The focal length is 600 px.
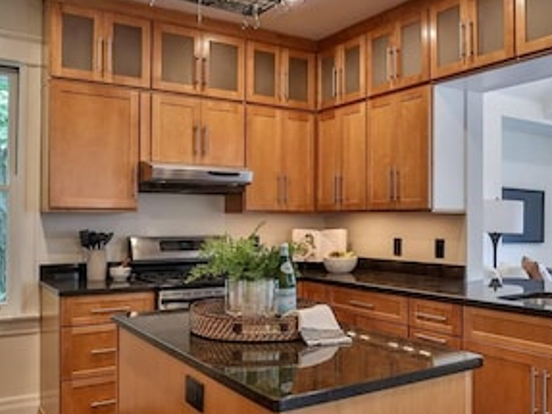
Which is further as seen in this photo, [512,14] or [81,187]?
[81,187]

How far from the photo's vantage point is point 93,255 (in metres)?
3.99

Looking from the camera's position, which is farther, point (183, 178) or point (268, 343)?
point (183, 178)

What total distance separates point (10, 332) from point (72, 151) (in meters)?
1.21

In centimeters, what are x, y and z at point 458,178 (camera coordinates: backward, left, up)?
(-384, -120, 19)

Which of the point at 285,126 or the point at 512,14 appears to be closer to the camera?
the point at 512,14

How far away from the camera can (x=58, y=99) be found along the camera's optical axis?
3.86 meters

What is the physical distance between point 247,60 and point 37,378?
102 inches

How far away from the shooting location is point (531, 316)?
259 centimetres

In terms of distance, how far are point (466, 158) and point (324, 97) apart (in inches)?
51.7

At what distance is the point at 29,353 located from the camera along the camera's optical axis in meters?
4.01

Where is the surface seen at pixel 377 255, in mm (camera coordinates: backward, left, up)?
(-4553, -792, -371)

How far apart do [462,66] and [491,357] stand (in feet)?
5.43

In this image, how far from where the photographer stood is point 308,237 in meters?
4.71

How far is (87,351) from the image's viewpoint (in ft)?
11.6

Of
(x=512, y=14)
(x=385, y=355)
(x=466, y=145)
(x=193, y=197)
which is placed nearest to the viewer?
(x=385, y=355)

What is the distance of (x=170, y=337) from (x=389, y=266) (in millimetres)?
2729

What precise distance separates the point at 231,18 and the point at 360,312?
2.23 m

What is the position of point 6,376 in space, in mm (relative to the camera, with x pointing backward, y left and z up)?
(-3932, 1671, -1066)

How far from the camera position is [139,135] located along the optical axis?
13.4 ft

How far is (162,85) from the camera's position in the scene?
417 centimetres

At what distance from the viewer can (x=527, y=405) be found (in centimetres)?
260

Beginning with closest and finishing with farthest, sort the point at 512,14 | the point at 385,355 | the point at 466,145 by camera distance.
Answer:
1. the point at 385,355
2. the point at 512,14
3. the point at 466,145
